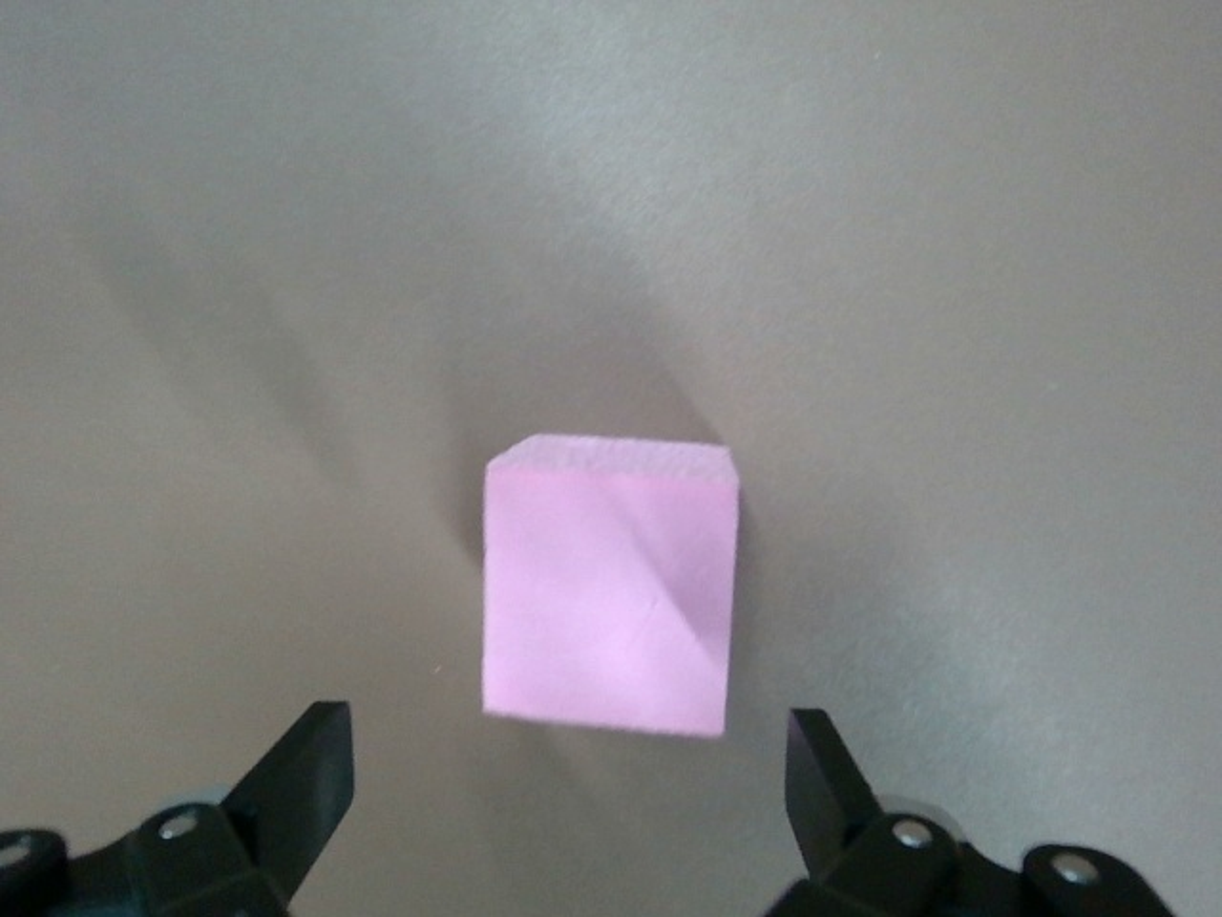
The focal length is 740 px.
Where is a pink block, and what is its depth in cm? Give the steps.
Location: (608, 533)
Edges: (485, 576), (731, 591)
Size in pixels = √((731 − 485)² + (591 − 576)²) = 246 px
True size ≈ 5.8 cm
Depth = focal length × true size ÷ size in pixels = 740 × 5.8 ÷ 246 = 17.4 cm
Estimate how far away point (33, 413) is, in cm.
24.9
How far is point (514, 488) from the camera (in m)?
0.174
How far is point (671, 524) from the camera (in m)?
0.172
